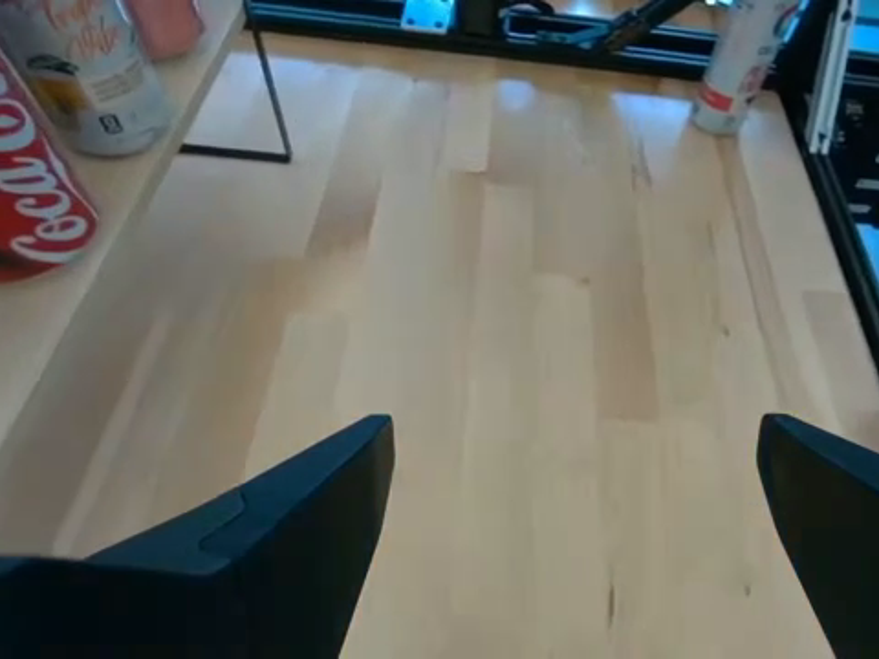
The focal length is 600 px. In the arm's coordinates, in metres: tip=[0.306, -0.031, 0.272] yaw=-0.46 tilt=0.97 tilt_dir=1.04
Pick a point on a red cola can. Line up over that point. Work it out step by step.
Red cola can: pixel (10, 218)
Where the gripper would land: (477, 654)
Offset right in the picture ≈ -0.210 m
Offset up in the picture ≈ 0.130 m
Picture right, in the arm's axes = (cos(yaw), sin(yaw)) = (cos(-0.46), sin(-0.46)) = (0.896, -0.444)
Picture up, in the arm's axes = (-sin(yaw), cos(yaw)) = (0.444, 0.896)
Move = offset right × picture right + offset up × picture up = -0.210 × (0.896, -0.444) + 0.130 × (0.444, 0.896) = (-0.130, 0.210) m
New position = tip + move = (0.306, -0.031) + (-0.130, 0.210) = (0.176, 0.179) m
Length of the move = √((-0.130)² + 0.210²) = 0.247 m
Lined up already (within 0.02 m)? 0.247 ≥ 0.02, so no
